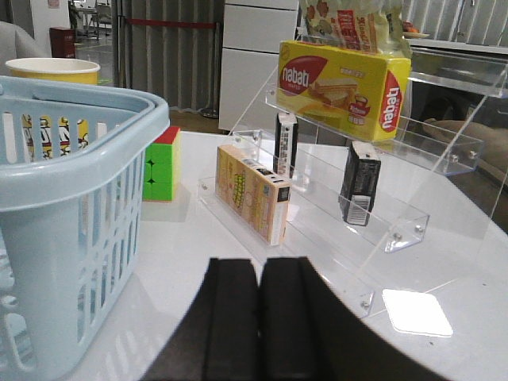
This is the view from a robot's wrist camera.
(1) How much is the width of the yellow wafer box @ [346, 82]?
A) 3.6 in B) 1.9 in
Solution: A)
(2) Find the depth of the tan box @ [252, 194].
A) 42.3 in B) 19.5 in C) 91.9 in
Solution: B)
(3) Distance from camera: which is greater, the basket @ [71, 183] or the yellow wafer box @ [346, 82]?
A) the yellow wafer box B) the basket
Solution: A)
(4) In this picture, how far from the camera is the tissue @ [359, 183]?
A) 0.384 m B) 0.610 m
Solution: A)
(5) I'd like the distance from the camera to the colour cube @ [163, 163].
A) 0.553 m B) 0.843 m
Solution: A)
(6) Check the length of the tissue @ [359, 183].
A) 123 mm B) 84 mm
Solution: B)
